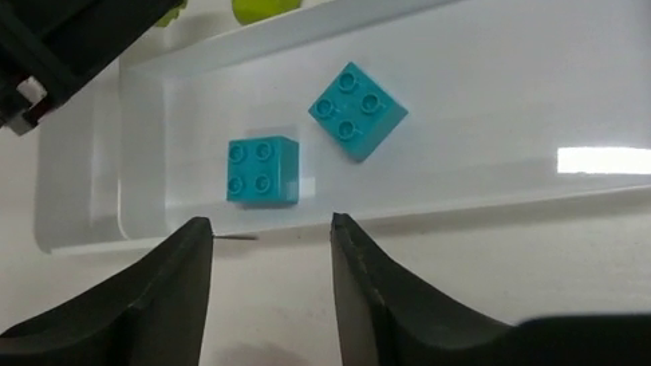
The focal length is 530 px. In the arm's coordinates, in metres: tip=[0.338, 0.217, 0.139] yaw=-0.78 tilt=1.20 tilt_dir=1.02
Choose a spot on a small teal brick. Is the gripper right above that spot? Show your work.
Small teal brick: at (356, 111)
Going straight down, the gripper lands at: (403, 254)
Offset right in the picture ≈ -0.008 m
Offset up in the picture ≈ 0.062 m
Picture right, in the arm's axes = (cos(yaw), sin(yaw)) = (cos(-0.78), sin(-0.78)) = (0.711, -0.703)
Picture up, in the arm's axes = (-sin(yaw), cos(yaw)) = (0.703, 0.711)
Move = offset right × picture right + offset up × picture up = -0.008 × (0.711, -0.703) + 0.062 × (0.703, 0.711) = (0.038, 0.050) m
Target = tip + move = (0.338, 0.217) + (0.038, 0.050) = (0.376, 0.267) m
Length of the move = √(0.038² + 0.050²) = 0.063 m
Lined up (within 0.02 m)? 0.063 ≥ 0.02, so no
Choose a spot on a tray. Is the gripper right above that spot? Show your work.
Tray: at (547, 55)
Going straight down, the gripper lands at: (403, 254)
Offset right in the picture ≈ 0.071 m
Offset up in the picture ≈ 0.079 m
Picture right, in the arm's axes = (cos(yaw), sin(yaw)) = (cos(-0.78), sin(-0.78)) = (0.711, -0.703)
Picture up, in the arm's axes = (-sin(yaw), cos(yaw)) = (0.703, 0.711)
Move = offset right × picture right + offset up × picture up = 0.071 × (0.711, -0.703) + 0.079 × (0.703, 0.711) = (0.106, 0.006) m
Target = tip + move = (0.338, 0.217) + (0.106, 0.006) = (0.444, 0.223) m
Length of the move = √(0.106² + 0.006²) = 0.106 m
Lined up (within 0.02 m)? 0.106 ≥ 0.02, so no
